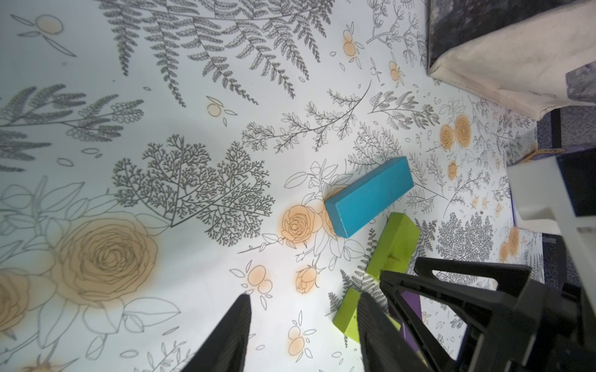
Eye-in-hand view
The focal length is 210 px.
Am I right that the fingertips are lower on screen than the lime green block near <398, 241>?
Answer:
yes
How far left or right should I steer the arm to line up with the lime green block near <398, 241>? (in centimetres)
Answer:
8.5 centimetres to the right
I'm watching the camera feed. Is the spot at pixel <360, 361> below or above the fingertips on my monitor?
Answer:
below
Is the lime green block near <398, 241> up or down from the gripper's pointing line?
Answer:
down
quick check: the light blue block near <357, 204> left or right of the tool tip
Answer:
right
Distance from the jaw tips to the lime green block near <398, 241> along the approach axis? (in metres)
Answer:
approximately 0.081 metres
